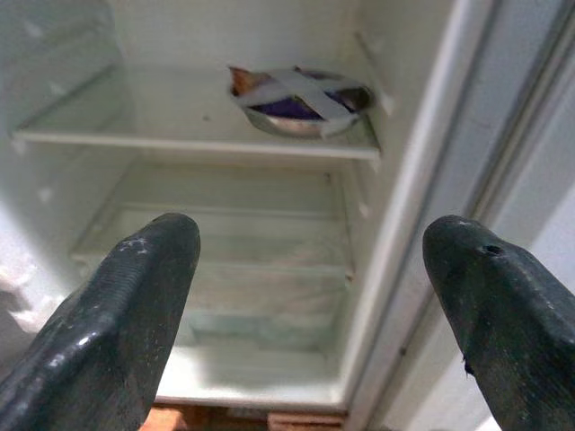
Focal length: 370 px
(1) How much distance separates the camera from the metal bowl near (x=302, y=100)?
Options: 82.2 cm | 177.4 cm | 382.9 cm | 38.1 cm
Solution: 38.1 cm
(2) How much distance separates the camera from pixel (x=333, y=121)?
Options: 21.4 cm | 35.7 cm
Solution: 35.7 cm
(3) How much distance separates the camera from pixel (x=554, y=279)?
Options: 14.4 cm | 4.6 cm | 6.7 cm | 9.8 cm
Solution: 6.7 cm
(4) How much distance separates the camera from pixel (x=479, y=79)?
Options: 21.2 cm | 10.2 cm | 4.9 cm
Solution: 21.2 cm
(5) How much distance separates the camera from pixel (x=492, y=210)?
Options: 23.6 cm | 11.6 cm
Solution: 23.6 cm
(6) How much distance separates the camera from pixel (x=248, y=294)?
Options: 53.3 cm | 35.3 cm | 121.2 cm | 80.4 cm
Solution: 53.3 cm
